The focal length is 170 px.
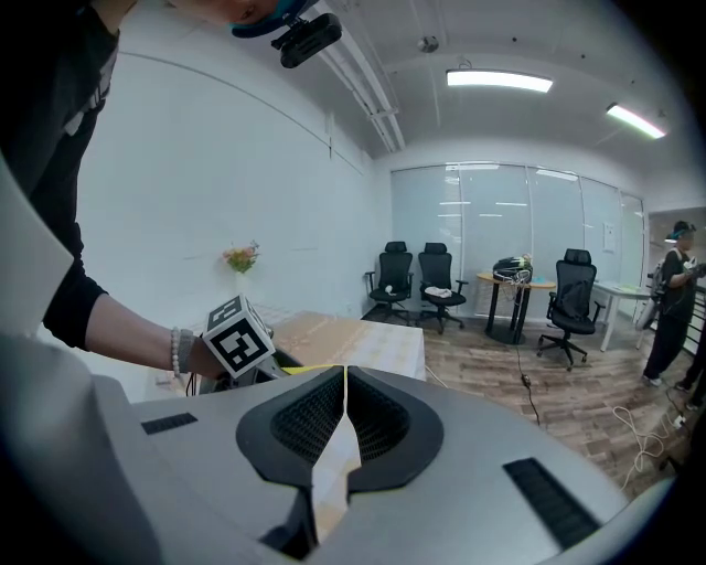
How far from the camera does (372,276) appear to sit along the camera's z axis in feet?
8.21

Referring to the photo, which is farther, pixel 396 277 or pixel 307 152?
pixel 396 277

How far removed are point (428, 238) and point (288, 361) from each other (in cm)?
255.1

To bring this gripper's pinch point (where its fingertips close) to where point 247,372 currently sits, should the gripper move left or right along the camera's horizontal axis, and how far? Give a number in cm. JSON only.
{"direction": "left", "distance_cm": 12.5}

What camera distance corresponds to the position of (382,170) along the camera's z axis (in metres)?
2.35

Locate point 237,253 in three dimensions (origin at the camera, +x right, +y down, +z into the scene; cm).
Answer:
(-54.2, -14.0, 71.1)

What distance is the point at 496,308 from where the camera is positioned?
199.5cm

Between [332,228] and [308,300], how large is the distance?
72.3 centimetres

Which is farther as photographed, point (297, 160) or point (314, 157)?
point (314, 157)

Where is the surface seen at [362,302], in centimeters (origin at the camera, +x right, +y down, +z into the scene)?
(16.9, 28.9, 231.1)

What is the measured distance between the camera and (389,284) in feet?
8.07

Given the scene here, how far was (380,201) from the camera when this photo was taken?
2.48 metres

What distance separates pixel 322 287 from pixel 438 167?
240.2 cm

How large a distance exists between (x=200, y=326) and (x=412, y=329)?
896 mm

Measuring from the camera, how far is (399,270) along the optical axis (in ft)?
7.86

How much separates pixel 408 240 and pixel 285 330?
235.3 cm

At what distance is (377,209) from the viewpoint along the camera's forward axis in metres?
2.51

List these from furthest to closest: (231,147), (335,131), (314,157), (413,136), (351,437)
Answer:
(413,136), (335,131), (314,157), (231,147), (351,437)

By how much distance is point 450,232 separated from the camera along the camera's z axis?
2.17 m

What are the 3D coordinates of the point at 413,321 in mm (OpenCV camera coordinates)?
(897, 564, 2268)

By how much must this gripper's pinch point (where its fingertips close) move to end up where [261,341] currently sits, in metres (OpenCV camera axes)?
(-0.103, 0.021, 0.081)

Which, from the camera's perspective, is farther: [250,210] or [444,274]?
[444,274]

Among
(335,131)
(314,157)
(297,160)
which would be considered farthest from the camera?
(335,131)

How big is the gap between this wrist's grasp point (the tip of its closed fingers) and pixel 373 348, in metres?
0.40

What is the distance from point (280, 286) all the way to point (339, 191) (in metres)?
1.16

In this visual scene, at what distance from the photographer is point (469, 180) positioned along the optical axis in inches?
73.86

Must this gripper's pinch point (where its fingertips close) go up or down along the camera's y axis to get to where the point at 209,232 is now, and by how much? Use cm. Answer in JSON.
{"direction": "up", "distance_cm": 29.8}
